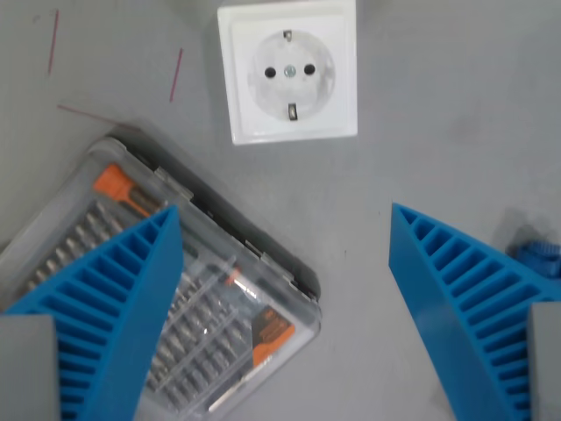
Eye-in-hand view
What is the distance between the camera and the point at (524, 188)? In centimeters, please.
31.8 cm, roughly.
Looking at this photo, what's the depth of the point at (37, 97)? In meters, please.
Close to 0.291 m.
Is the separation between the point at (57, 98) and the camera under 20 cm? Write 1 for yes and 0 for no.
0
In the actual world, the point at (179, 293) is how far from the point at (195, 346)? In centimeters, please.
About 3.9 cm, straight-line.
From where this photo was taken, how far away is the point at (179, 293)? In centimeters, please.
I'd say 31.9 cm.
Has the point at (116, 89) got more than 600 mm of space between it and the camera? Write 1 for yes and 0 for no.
0
